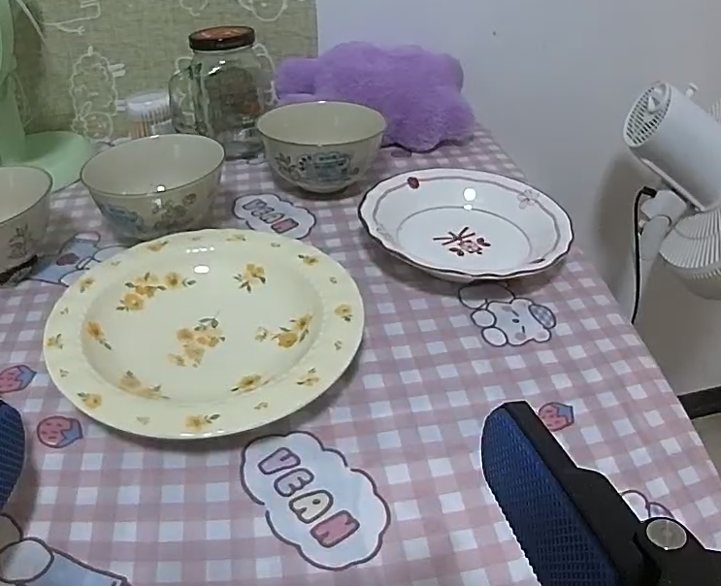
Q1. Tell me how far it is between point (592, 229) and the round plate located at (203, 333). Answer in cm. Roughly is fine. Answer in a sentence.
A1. The distance separating point (592, 229) and the round plate located at (203, 333) is roughly 70 cm.

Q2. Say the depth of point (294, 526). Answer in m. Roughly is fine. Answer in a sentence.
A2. The camera is separated from point (294, 526) by 0.29 m.

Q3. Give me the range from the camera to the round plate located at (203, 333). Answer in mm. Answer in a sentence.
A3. The camera sees the round plate located at (203, 333) at a depth of 398 mm.

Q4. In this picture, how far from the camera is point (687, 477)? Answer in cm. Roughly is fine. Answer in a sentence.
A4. From where the picture was taken, point (687, 477) is about 31 cm away.

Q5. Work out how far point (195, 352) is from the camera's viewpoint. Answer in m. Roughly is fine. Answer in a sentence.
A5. The distance between the lens and point (195, 352) is 0.38 m.

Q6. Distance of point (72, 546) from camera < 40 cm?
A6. yep

